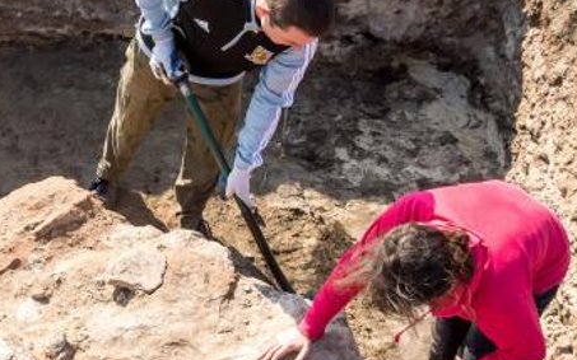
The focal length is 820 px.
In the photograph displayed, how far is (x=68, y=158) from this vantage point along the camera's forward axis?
5304 millimetres

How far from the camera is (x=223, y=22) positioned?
3.63 metres

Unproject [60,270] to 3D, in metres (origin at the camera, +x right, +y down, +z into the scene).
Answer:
(-1.02, 0.41, 3.57)

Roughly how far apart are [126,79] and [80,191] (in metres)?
0.63

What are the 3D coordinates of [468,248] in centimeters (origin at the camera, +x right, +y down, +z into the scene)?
(54, 21, 261)

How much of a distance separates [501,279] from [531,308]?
0.16 meters

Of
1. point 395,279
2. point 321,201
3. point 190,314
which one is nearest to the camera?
point 395,279

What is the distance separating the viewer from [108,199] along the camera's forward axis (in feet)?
15.7

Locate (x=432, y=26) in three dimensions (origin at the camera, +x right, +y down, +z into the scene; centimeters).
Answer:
(103, -113, 623)

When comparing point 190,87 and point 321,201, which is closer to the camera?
point 190,87

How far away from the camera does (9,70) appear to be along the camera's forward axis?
227 inches

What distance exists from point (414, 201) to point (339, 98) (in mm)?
3192

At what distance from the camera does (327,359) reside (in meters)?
3.35

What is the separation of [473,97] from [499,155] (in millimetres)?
606

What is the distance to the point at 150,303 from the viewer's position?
3.45 m

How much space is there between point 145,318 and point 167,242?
0.47 metres

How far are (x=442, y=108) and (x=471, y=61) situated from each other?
493 mm

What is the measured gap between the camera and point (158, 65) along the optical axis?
382cm

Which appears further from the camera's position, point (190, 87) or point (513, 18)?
point (513, 18)

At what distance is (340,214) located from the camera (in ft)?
17.3

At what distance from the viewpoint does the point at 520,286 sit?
2.74 m

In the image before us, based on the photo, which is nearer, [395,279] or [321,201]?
[395,279]

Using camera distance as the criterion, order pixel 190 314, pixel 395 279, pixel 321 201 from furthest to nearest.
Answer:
1. pixel 321 201
2. pixel 190 314
3. pixel 395 279
